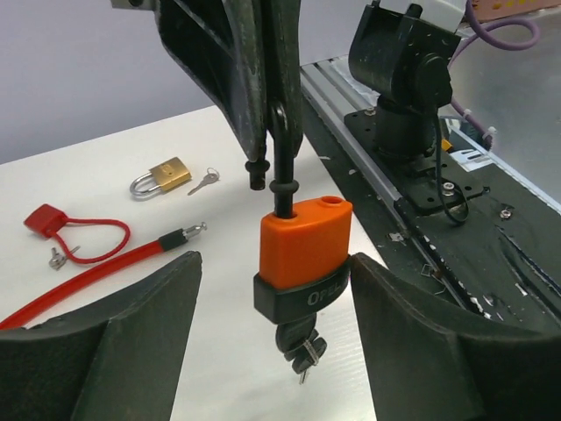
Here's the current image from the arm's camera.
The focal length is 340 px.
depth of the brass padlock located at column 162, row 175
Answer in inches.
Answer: 16.5 inches
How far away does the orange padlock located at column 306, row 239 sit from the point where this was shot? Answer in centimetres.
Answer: 12.3 centimetres
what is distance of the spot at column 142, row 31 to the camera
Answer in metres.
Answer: 0.517 metres
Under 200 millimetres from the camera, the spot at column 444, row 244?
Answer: Nope
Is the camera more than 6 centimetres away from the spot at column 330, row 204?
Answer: Yep
